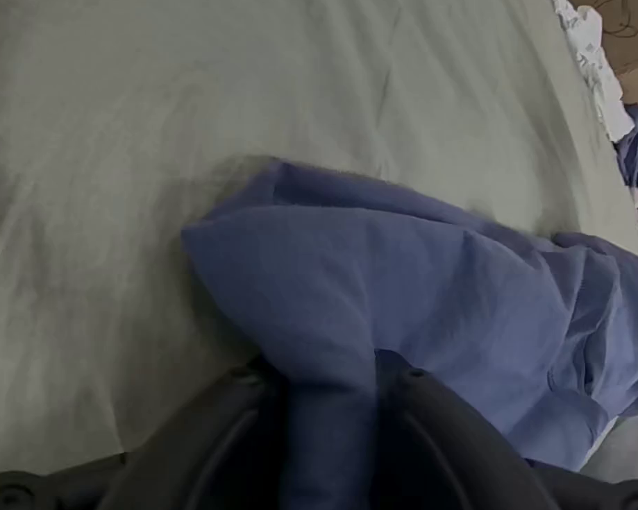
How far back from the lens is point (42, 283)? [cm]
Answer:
The depth is 7.6 cm.
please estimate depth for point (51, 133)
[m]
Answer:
It's roughly 0.079 m from the lens.
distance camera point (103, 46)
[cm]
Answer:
Close to 8.7 cm.
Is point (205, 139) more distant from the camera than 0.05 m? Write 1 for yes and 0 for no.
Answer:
1
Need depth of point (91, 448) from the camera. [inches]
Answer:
3.0 in from the camera.
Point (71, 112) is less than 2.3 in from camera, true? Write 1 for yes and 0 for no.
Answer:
0
